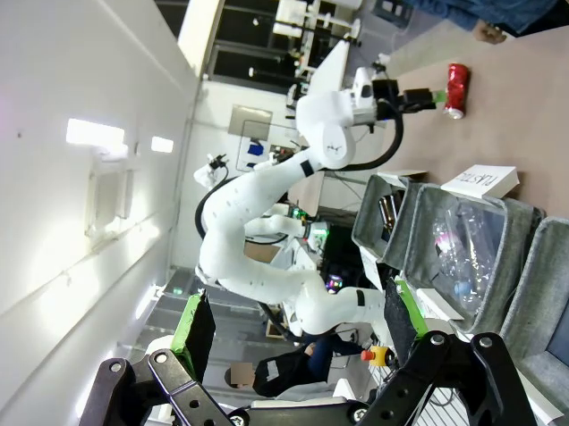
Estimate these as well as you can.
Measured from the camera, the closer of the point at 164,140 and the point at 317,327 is the point at 317,327.
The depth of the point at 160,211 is 15.0 feet.
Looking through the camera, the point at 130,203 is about 10.7 feet away.
